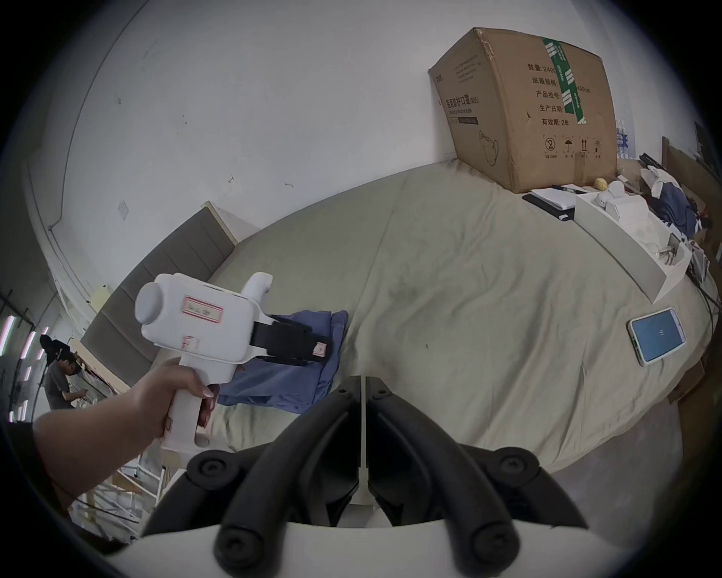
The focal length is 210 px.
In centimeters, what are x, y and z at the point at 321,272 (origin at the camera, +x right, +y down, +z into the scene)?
(-9.7, -4.3, 52.5)

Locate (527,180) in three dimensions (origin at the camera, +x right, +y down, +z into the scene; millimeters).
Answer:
(482, -317, 443)

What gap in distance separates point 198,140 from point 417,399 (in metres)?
1.634

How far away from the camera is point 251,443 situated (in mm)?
250

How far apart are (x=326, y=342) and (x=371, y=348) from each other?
0.245 ft

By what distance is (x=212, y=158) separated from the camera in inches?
37.61

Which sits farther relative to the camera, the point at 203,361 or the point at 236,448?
the point at 236,448

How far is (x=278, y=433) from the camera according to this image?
25.4 centimetres

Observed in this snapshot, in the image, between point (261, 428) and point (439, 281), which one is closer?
point (261, 428)

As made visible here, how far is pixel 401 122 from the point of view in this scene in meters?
0.843

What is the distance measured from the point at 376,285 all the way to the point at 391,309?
74 millimetres

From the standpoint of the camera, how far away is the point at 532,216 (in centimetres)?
37.8

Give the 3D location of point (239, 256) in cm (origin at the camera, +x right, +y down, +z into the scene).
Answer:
(-65.5, -17.6, 103.2)

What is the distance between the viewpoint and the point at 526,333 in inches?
8.84

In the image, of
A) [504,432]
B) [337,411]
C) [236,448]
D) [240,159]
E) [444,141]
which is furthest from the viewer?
[240,159]

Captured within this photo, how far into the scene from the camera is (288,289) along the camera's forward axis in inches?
20.85

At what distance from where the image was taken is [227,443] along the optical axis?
0.256 metres

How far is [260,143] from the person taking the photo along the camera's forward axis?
3.030 ft

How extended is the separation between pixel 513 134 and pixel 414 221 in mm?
388

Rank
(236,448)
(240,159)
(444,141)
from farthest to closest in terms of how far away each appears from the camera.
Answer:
(240,159), (444,141), (236,448)

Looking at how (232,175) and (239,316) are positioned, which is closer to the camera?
(239,316)

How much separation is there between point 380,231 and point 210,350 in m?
0.497

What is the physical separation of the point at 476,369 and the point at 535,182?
1.957ft
